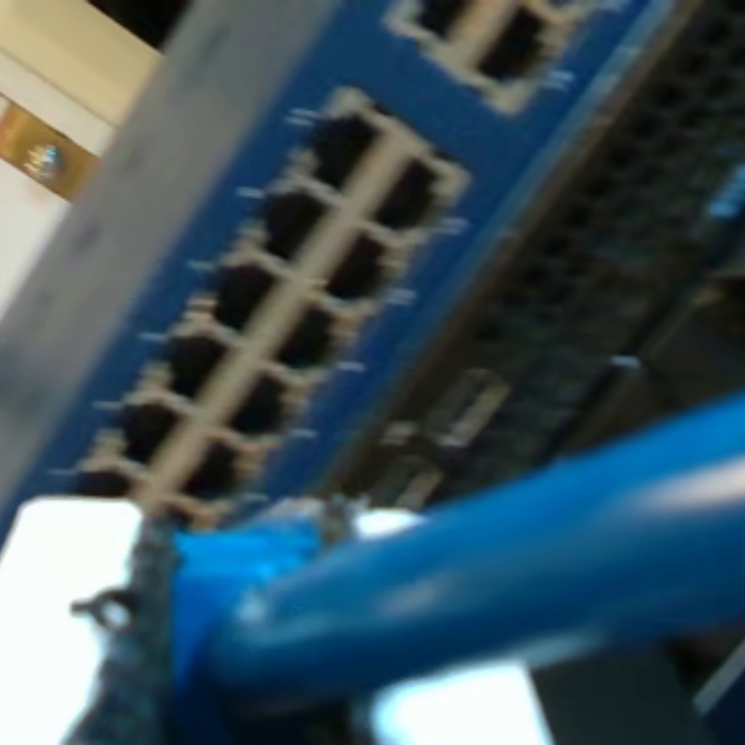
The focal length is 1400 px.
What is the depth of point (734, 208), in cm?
23.8
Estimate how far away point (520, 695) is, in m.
0.085
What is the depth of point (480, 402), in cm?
25.1
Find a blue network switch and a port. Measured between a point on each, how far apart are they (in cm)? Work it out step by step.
Blue network switch: at (321, 167), depth ~ 24.0 cm
Port: at (291, 217), depth ~ 24.2 cm
Difference in the image plane ~ 0.9 cm
Depth difference = 24.2 - 24.0 = 0.2 cm
Total distance = sqrt(difference in the image plane**2 + depth difference**2) = sqrt(0.9**2 + 0.2**2) = 0.9 cm
